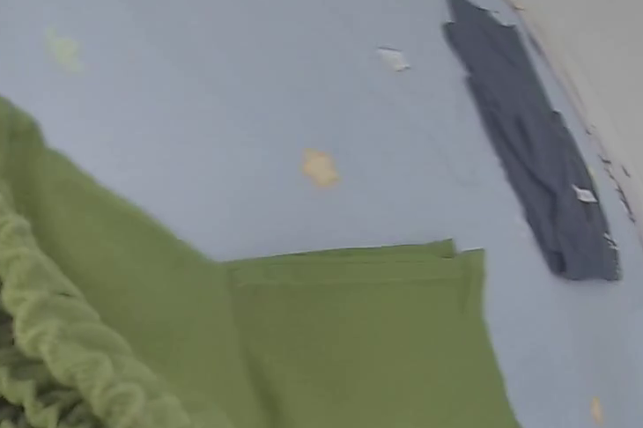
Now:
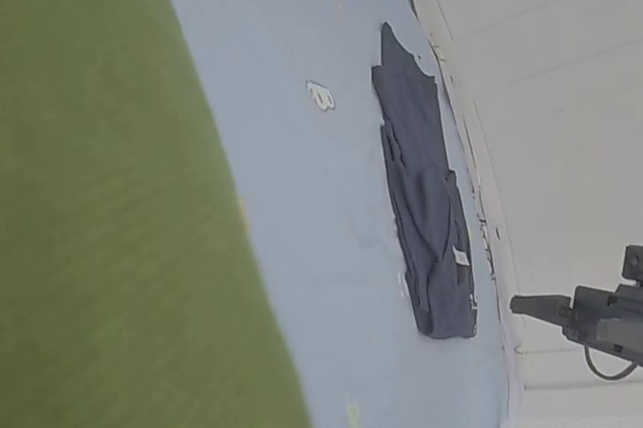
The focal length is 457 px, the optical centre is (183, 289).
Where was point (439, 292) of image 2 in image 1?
[566, 231]
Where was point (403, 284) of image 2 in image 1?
[524, 225]
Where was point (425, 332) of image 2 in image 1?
[559, 272]
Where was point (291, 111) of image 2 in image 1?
[366, 75]
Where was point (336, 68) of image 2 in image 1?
[405, 32]
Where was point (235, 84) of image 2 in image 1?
[305, 60]
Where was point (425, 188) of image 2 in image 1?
[528, 129]
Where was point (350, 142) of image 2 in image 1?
[435, 95]
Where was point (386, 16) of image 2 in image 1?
out of view
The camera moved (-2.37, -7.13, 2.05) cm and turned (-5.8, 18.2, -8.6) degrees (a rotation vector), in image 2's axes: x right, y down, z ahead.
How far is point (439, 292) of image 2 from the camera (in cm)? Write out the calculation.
Match in image 1: (566, 231)
Lens distortion: too large to triangulate
Depth ≈ 57.5 cm
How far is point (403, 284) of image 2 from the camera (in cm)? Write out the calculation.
Match in image 1: (524, 225)
Lens distortion: too large to triangulate
Depth ≈ 53.9 cm
